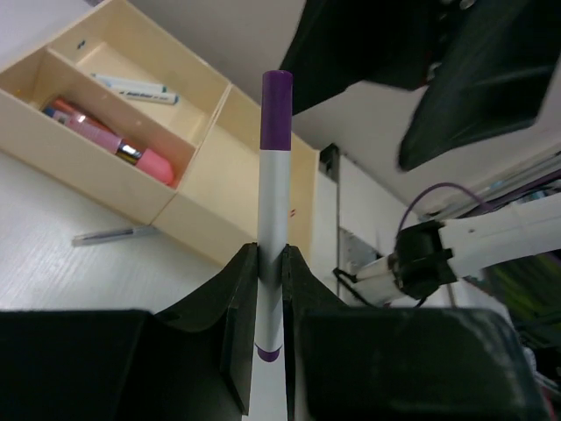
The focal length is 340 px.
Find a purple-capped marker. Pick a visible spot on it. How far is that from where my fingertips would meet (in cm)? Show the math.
Where the fingertips would meet: pixel (268, 253), depth ≈ 14.9 cm
Purple-capped marker: pixel (275, 100), depth ≈ 13.6 cm
Ahead = object depth - fingertip depth = 13.6 - 14.9 = -1.3 cm
Right of the fingertips ≈ 0.3 cm
Down from the fingertips ≈ -6.2 cm
Straight-line distance = √(ahead² + right² + down²) = √((-1.3)² + 0.3² + (-6.2)²) = 6.3 cm
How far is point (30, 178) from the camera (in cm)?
31.8
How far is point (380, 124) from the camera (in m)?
0.69
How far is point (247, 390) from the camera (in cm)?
11.0
